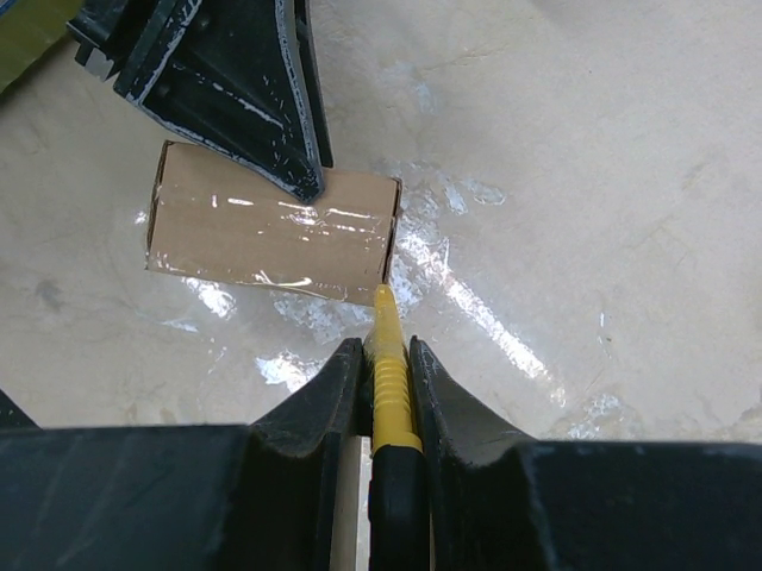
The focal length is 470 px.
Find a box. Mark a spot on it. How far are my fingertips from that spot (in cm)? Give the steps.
Where the fingertips would meet: pixel (386, 349), depth ≈ 14.9 cm
Box: pixel (223, 225), depth ≈ 21.0 cm
Forward = object depth - fingertip depth = 21.0 - 14.9 = 6.1 cm
Right of the fingertips ≈ -7.4 cm
Down from the fingertips ≈ -4.8 cm
Distance = sqrt(forward^2 + right^2 + down^2) = sqrt(6.1^2 + (-7.4)^2 + (-4.8)^2) = 10.7 cm
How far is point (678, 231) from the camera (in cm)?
31.8
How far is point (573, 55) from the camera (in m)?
0.316
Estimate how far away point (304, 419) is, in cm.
8.4
